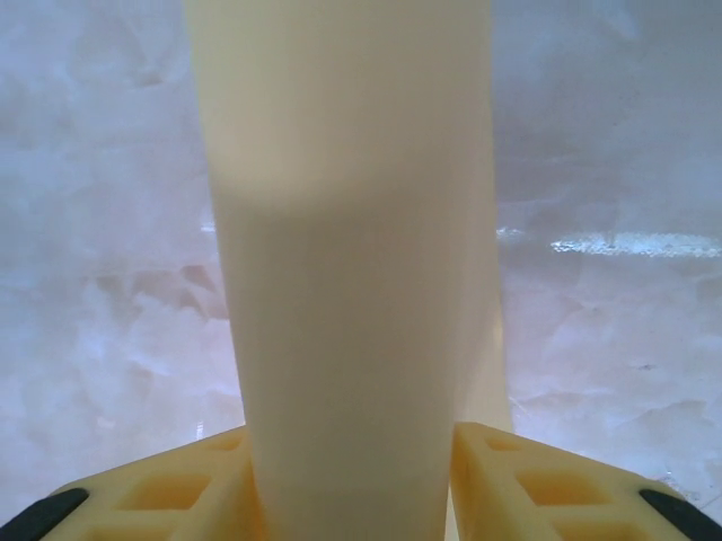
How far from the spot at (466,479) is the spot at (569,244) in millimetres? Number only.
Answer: 89
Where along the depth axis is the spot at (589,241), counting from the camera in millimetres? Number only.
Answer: 138
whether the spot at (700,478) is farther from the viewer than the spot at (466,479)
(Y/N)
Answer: Y
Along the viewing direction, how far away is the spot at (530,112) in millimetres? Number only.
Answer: 134
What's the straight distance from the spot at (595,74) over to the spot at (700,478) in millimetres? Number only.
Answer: 134
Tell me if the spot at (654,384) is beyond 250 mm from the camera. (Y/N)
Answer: N
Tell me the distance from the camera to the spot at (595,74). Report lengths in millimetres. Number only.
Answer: 130
